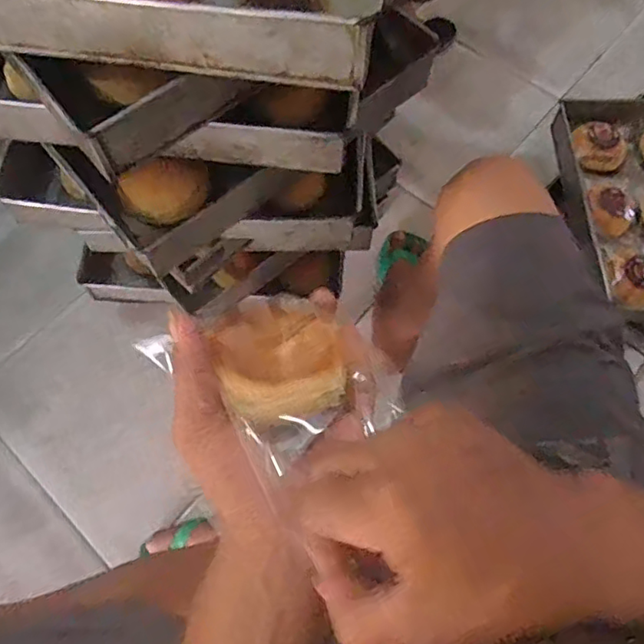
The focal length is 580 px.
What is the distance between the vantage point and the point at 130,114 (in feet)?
1.421

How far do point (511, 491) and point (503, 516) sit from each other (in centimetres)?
1.2

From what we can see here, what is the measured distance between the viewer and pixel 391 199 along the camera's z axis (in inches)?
42.59

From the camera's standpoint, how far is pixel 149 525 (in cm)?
89.1

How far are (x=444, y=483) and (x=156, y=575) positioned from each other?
0.390 metres

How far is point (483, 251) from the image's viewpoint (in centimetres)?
48.3

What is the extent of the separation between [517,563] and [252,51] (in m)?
0.349

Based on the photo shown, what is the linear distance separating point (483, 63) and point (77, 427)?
1060 millimetres

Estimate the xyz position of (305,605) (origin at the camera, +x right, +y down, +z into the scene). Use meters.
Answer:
(-0.008, 0.134, 0.297)

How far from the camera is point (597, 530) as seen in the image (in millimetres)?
244

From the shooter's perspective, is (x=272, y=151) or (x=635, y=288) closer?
(x=272, y=151)

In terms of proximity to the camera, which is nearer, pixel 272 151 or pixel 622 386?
pixel 622 386

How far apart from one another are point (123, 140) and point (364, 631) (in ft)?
1.208

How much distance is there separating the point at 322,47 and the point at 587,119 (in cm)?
78.6

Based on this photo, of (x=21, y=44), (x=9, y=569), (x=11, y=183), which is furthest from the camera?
(x=9, y=569)

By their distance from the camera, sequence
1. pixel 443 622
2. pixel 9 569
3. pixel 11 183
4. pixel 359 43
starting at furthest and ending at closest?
pixel 9 569, pixel 11 183, pixel 359 43, pixel 443 622

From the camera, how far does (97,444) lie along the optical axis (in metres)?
0.921

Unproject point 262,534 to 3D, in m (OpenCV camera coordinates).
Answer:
(-0.030, 0.103, 0.300)

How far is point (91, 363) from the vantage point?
98.1 centimetres

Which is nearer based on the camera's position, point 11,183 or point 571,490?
point 571,490

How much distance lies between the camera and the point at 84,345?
0.996m

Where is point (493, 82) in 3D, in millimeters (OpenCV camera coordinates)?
(363, -510, 1199)

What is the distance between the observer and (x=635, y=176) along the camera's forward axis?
0.986m
